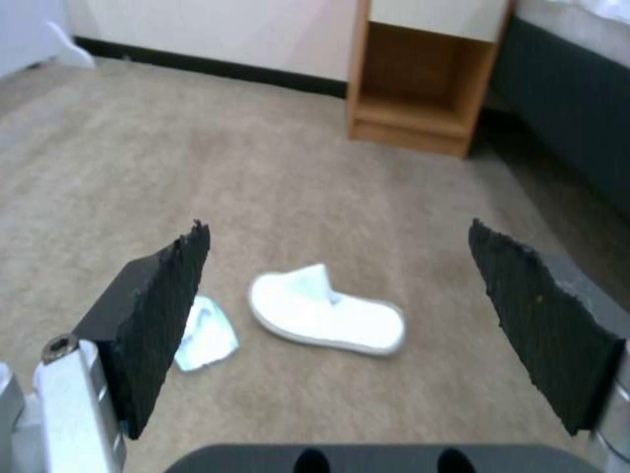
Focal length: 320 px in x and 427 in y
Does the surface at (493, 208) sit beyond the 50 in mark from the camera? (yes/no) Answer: No.
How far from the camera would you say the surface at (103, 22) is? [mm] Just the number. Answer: 1271
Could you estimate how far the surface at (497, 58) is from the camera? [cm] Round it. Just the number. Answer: 95
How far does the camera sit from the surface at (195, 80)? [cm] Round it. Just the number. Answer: 127
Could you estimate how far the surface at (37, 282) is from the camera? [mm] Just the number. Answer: 553
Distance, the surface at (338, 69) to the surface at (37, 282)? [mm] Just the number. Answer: 1089
